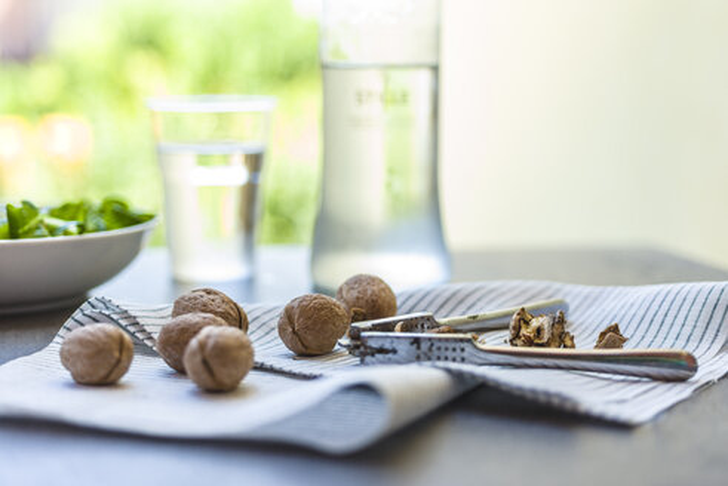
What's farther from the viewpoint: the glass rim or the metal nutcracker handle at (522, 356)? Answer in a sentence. The glass rim is further away.
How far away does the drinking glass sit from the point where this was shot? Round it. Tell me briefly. About 100 cm from the camera.
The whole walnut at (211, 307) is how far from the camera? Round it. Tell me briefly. 79 cm.
